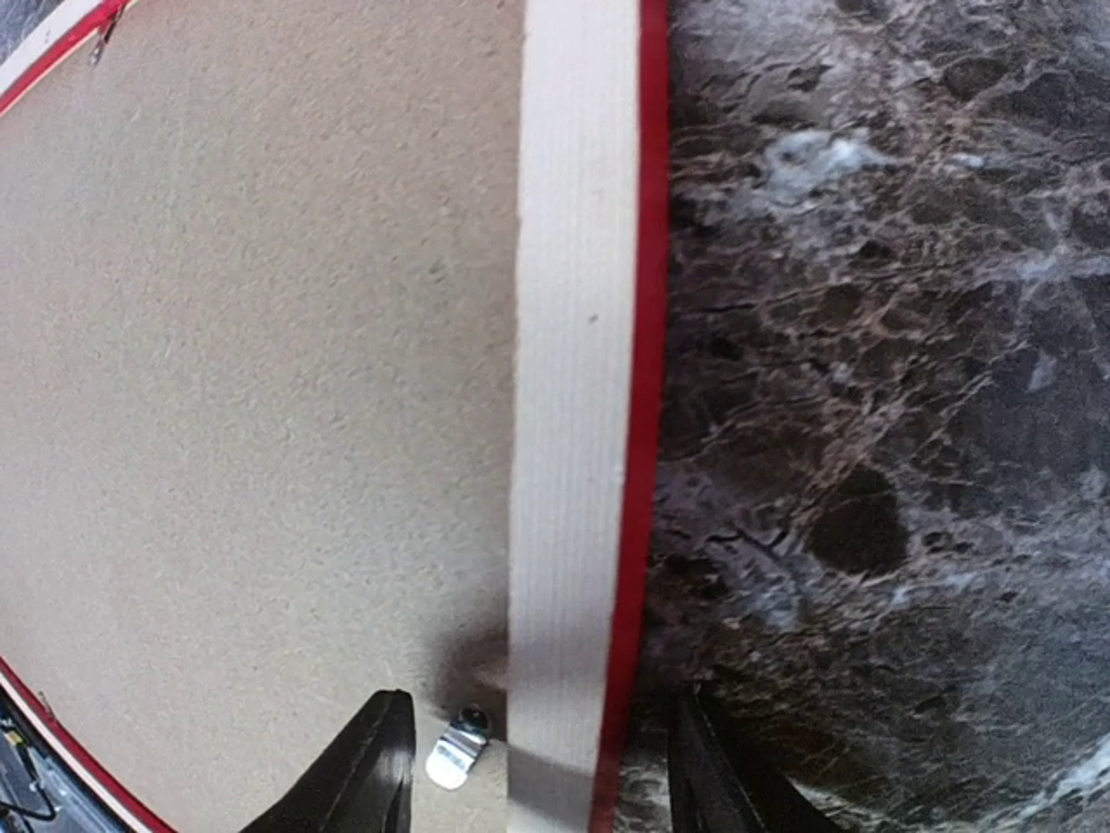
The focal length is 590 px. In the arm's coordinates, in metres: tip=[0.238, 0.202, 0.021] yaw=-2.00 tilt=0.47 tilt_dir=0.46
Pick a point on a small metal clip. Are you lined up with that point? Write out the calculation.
Small metal clip: pixel (460, 745)
Going straight down, the gripper lands at: (549, 707)
Offset right in the image ≈ -0.018 m
Offset up in the image ≈ -0.014 m
Image right, in the arm's axes = (cos(yaw), sin(yaw)) = (cos(-2.00), sin(-2.00)) = (-0.416, -0.909)
Image up, in the arm's axes = (-sin(yaw), cos(yaw)) = (0.909, -0.416)
Move = offset right * image right + offset up * image up = -0.018 * (-0.416, -0.909) + (-0.014) * (0.909, -0.416) = (-0.005, 0.022) m
New position = tip + move = (0.238, 0.202) + (-0.005, 0.022) = (0.233, 0.224) m
Length of the move = sqrt((-0.005)^2 + 0.022^2) = 0.023 m
Lined up (within 0.02 m)? 0.023 >= 0.02, so no
